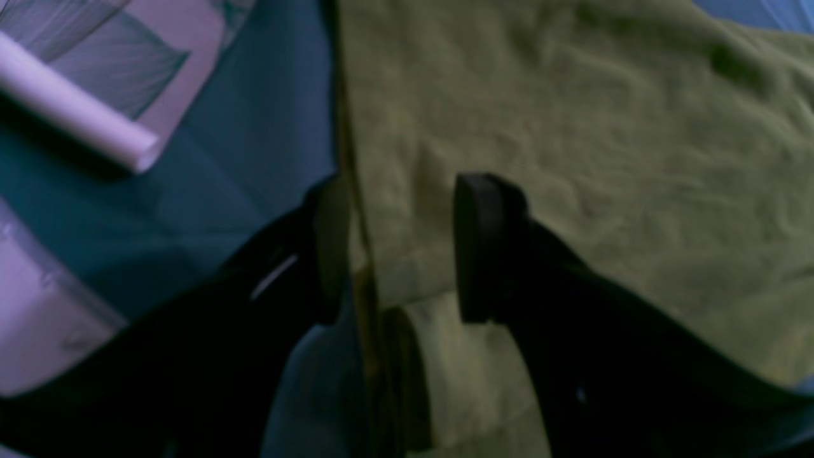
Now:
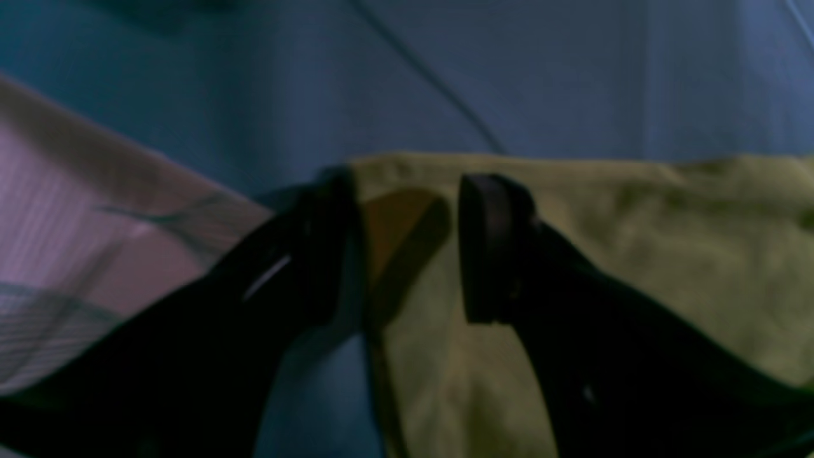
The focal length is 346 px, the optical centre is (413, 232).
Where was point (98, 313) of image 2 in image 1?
[141, 31]
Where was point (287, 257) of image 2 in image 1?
on the gripper
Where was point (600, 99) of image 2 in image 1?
out of view
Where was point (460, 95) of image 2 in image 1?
out of view
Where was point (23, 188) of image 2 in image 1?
out of view
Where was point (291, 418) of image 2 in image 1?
[267, 143]
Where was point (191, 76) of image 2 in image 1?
out of view
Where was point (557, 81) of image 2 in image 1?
out of view
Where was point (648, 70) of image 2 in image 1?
out of view
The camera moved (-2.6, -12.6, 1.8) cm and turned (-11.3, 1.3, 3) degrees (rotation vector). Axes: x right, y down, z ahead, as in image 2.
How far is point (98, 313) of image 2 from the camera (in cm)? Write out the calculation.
Match in image 1: (141, 31)
Lens distortion: small
With the camera's turn undone = (141, 31) rotated by (11.3, -1.3, -3) degrees = (72, -61)
Parallax in y = -61 - 313 = -374 px
Pixels from centre = -61 - 232 = -293 px
Depth = (focal length · move down - pixels from centre · move ahead) / parallax = (346 · (-12.6) - (-293) · 1.8) / (-374) = (-4359.6 - (-527.4)) / (-374) = -3832.2 / (-374) = 10.2 cm
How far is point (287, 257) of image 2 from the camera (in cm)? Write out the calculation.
Match in image 1: it moves with the camera, so can't triangulate
Estimated depth ≈ 7.9 cm
